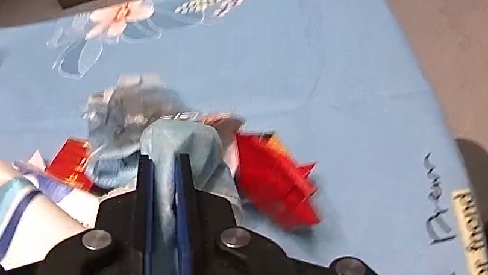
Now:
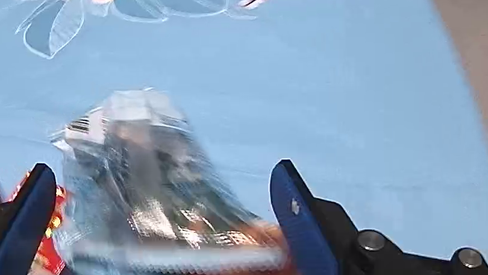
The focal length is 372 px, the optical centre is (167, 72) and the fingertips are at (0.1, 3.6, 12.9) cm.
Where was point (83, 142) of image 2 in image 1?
[99, 103]
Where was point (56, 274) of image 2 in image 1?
[87, 190]
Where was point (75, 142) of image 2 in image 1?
[95, 106]
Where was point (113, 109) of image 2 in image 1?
[118, 84]
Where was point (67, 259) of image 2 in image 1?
[93, 180]
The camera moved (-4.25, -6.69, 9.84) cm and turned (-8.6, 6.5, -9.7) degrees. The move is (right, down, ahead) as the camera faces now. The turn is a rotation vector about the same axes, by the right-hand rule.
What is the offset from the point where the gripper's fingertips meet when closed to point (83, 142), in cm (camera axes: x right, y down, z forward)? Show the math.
In image 1: (99, 103)
Lens distortion: small
With the camera's turn undone = (99, 103) rotated by (8.6, -6.5, 9.7) degrees = (55, 31)
Shift in y = 31 - 142 = -111 px
Pixels from centre = 31 - 72 = -41 px
Depth = (focal length × move down - pixels from centre × move ahead) / shift = (372 × (-6.69) - (-41) × 9.84) / (-111) = (-2488.68 - (-403.44)) / (-111) = -2085.24 / (-111) = 18.8 cm
Right of the camera ≈ -4.4 cm
Down from the camera ≈ 3.6 cm
From the fingertips = (right, down, depth) - fingertips = (-4.4, 3.6, 18.8) - (0.1, 3.6, 12.9) = (-4.5, 0.0, 5.9) cm
Would closing now pinch that exact spot? no
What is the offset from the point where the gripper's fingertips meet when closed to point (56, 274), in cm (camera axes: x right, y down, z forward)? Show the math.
In image 1: (87, 190)
Lens distortion: too large to triangulate
Depth by eye ≈ 16.0 cm
Right of the camera ≈ -5.6 cm
Down from the camera ≈ 10.1 cm
From the fingertips = (right, down, depth) - fingertips = (-5.6, 10.1, 16.0) - (0.1, 3.6, 12.9) = (-5.7, 6.5, 3.1) cm
Would closing now pinch that exact spot? no
